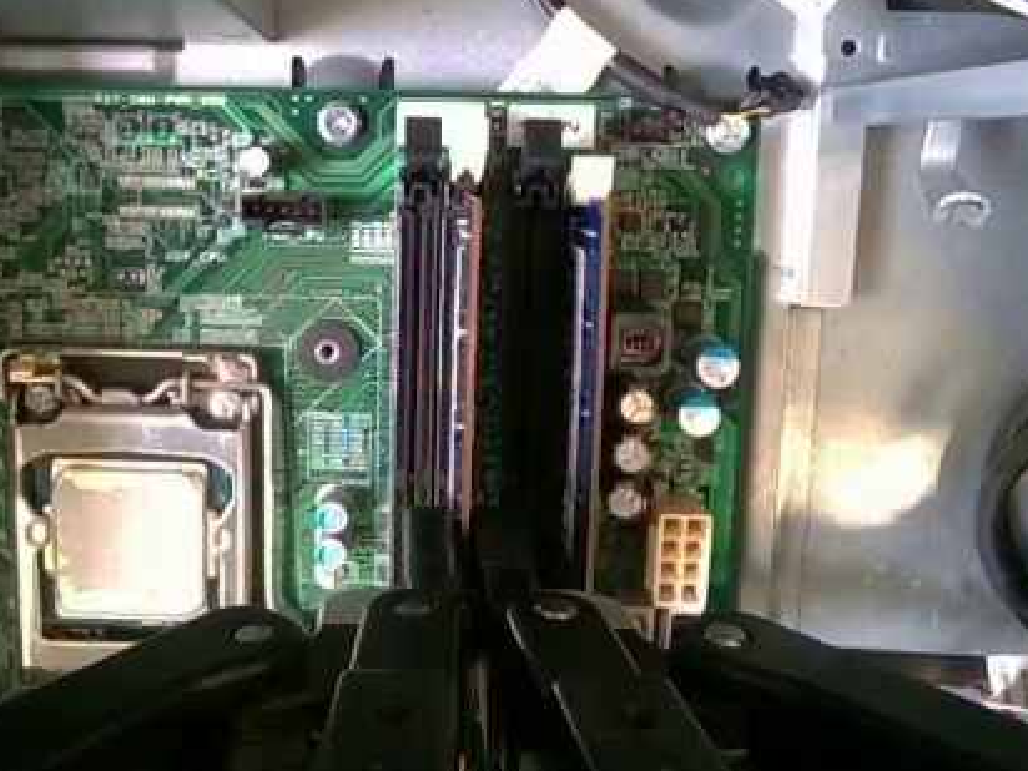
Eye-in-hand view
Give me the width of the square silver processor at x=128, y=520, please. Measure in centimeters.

3.1 centimeters

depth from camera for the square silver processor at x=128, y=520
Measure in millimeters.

191 millimeters

